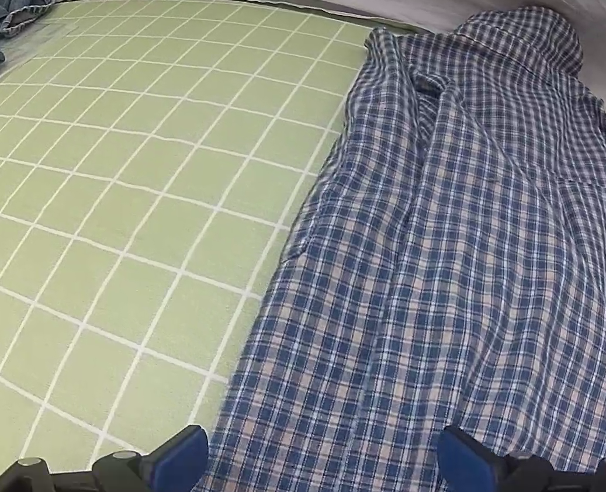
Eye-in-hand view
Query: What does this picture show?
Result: A blue, white and beige checked garment lies on a light green surface with a white grid pattern, with two dark blue-tipped gripper parts at the bottom edge.
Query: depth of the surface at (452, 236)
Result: 21.7cm.
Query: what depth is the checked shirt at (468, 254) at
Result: 20.9cm.
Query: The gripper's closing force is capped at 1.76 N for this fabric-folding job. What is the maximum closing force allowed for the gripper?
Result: 1.76 N
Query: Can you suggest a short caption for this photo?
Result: Plaid garment laid out in front of a robot gripper.
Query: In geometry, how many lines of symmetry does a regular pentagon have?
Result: A regular pentagon has five lines of symmetry.
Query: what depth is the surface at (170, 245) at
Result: 24.6cm.
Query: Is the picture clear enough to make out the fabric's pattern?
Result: Yes, the lighting is fairly even and the pattern is easy to see, though the image is a little soft.
